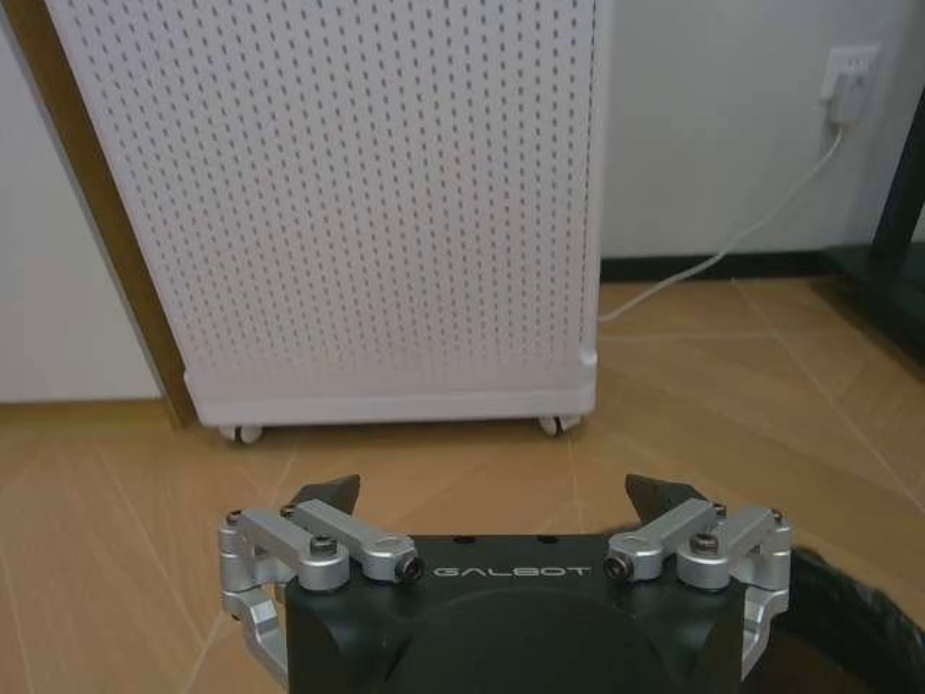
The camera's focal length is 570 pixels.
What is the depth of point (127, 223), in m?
0.75
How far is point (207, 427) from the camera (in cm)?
81.3
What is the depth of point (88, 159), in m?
0.69
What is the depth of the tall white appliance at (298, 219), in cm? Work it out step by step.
Physical span ≈ 53.8 cm
Edges: (132, 219), (600, 219)
Apparent span = 600 − 132 = 468 px
Depth = focal length × physical span ÷ apparent span = 570 × 53.8 ÷ 468 = 65.5 cm
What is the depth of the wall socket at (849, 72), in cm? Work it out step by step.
Physical span ≈ 7.3 cm
Edges: (827, 67), (868, 77)
Apparent span = √((868 − 827)² + (77 − 67)²) = 42 px
Depth = focal length × physical span ÷ apparent span = 570 × 7.3 ÷ 42 = 99.1 cm
